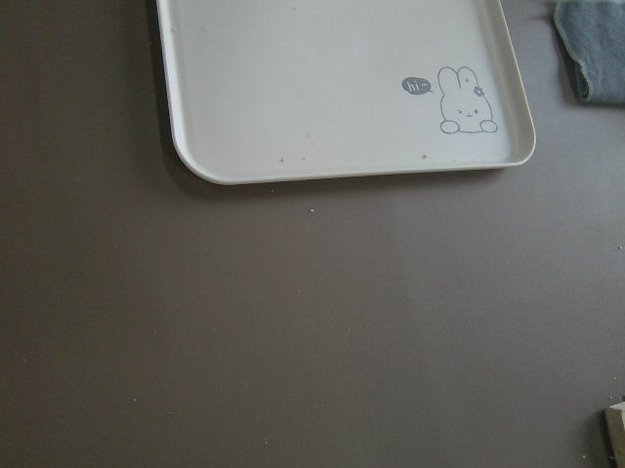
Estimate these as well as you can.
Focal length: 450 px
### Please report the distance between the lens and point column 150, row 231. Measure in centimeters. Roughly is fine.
Point column 150, row 231 sits about 29 centimeters away.

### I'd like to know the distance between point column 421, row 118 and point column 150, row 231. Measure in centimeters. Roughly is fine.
Roughly 23 centimeters in a straight line.

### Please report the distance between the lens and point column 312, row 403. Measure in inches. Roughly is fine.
It's 12 inches away.

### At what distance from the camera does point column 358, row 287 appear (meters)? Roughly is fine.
Point column 358, row 287 sits about 0.33 meters away.

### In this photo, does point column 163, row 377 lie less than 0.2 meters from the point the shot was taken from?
No

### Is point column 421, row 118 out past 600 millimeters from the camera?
No

